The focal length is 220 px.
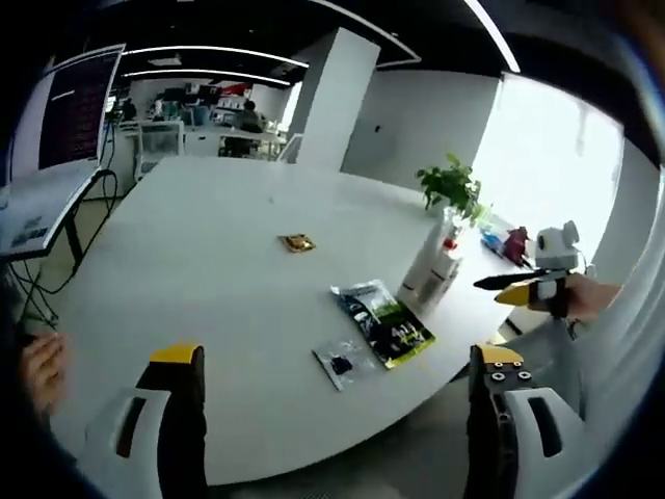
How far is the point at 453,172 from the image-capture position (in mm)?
975

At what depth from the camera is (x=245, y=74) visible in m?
3.846

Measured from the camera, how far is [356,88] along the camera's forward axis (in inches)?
98.60

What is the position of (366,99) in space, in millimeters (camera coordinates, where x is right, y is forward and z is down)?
(535, 3345, -2755)

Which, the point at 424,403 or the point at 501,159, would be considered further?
the point at 501,159

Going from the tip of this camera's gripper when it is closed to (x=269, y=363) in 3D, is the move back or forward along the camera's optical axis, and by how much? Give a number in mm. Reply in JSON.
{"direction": "forward", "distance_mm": 91}

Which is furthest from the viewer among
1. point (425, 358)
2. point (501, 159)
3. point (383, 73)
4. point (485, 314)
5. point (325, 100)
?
point (383, 73)

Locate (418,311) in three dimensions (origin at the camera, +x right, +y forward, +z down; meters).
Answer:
(0.147, 0.369, 0.113)

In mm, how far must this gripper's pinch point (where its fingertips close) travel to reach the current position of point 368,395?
152

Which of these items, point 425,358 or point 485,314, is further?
point 485,314

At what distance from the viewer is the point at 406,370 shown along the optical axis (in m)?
0.253

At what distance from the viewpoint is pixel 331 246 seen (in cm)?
48.5

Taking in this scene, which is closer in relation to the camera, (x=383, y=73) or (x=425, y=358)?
(x=425, y=358)

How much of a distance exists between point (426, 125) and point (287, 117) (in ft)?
11.891

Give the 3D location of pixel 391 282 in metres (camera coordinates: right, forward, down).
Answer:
(0.109, 0.430, 0.067)

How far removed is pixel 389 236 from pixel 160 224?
23.67 inches

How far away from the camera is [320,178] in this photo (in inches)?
40.66

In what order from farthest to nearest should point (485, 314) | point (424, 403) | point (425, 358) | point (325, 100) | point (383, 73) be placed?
point (383, 73), point (325, 100), point (485, 314), point (425, 358), point (424, 403)

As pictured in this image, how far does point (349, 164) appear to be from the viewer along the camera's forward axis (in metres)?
3.740

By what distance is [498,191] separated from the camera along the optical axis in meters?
1.947

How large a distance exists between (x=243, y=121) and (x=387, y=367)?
355.3 cm

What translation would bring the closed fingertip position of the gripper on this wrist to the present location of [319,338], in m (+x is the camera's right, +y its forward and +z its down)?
(-0.021, 0.145, 0.066)

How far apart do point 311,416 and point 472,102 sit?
323.4 cm

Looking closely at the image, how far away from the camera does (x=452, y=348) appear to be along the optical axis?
0.305 metres

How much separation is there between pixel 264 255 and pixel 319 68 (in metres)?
3.095

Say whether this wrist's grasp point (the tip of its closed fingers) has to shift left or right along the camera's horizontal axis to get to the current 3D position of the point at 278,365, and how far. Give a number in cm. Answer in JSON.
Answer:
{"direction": "left", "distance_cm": 6.3}

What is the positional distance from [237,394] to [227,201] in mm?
501
